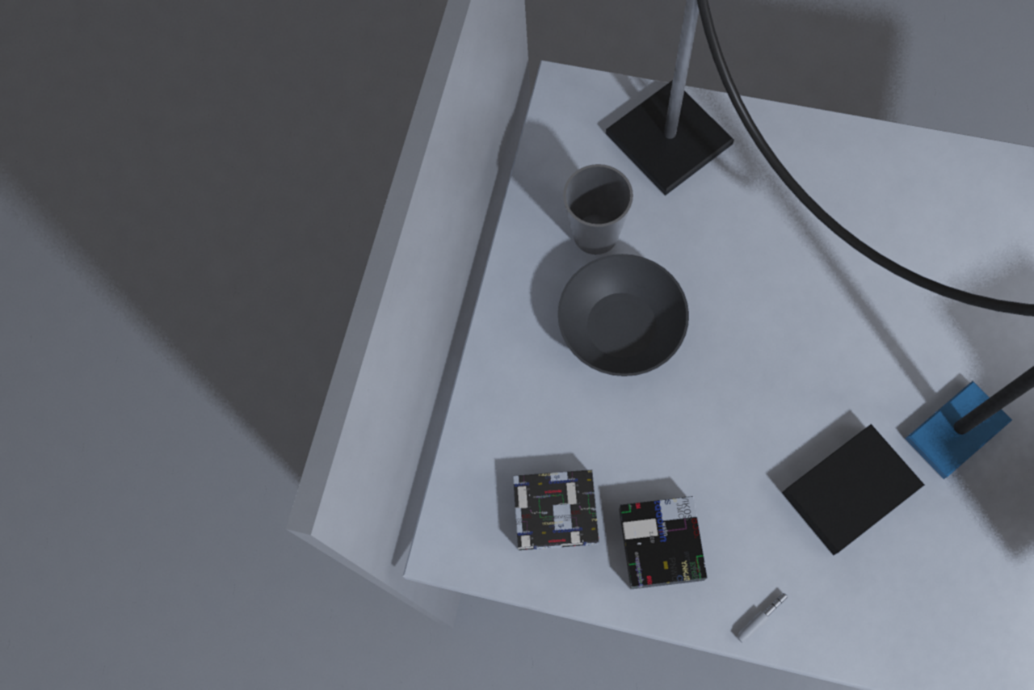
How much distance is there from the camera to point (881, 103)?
2.02 metres

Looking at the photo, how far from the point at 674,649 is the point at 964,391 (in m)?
0.79

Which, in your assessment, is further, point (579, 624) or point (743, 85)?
point (743, 85)

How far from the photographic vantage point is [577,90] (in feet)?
4.11

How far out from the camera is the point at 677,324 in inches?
44.24

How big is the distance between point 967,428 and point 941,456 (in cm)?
3.9

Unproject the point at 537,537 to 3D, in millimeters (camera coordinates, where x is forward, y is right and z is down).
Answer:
(1054, 21, 196)

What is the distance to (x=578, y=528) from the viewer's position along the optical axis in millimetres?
1055

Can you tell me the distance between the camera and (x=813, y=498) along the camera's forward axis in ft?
3.46

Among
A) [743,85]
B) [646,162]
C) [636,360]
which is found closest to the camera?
[636,360]

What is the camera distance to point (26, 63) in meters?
2.14

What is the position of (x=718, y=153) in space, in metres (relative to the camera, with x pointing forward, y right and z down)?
(1.207, 0.235, -0.224)

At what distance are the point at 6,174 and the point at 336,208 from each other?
673 mm

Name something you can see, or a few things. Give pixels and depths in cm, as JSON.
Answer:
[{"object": "cup", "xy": [597, 205], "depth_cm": 117.7}]

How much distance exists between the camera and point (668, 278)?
113.0 centimetres

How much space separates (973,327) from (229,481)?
1.25 m

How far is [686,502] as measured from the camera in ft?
3.47

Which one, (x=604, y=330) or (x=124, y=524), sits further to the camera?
(x=124, y=524)
